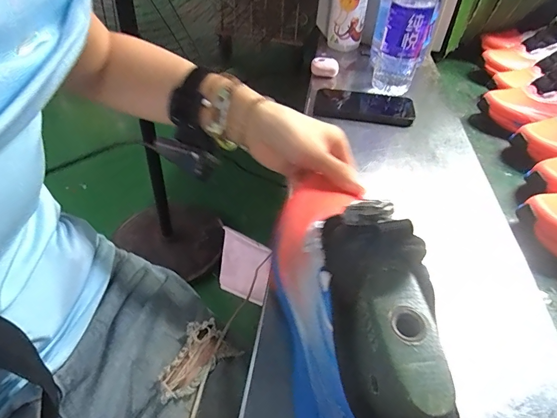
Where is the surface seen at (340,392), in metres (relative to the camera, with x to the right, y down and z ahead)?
(0.030, 0.089, 0.174)

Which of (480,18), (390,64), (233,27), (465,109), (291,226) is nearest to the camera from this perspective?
(291,226)

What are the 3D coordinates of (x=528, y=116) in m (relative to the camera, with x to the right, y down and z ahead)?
(0.390, -0.144, 0.561)

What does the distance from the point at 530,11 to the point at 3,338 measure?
1074 millimetres

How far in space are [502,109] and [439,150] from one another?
18.5 cm

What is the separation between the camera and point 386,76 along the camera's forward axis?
0.592 metres

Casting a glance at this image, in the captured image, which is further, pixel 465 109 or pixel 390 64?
pixel 465 109

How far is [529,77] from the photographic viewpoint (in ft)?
2.086

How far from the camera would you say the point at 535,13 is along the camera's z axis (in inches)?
31.00

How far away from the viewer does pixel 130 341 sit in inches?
13.12

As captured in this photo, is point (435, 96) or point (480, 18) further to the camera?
point (480, 18)

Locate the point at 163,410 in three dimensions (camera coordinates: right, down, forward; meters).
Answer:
(-0.093, 0.163, 0.291)

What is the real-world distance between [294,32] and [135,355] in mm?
2201

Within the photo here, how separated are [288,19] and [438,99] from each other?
71.48 inches

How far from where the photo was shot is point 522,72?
64.7cm

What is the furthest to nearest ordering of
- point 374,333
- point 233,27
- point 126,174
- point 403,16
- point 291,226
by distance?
point 233,27
point 126,174
point 403,16
point 291,226
point 374,333

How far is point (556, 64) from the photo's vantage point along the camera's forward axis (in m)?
0.601

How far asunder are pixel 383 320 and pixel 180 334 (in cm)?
24.6

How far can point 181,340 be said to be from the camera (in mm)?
344

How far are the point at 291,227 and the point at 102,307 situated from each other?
0.666ft

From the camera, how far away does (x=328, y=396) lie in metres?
0.184

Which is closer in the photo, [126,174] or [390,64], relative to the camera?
[390,64]

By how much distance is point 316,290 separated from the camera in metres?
0.216
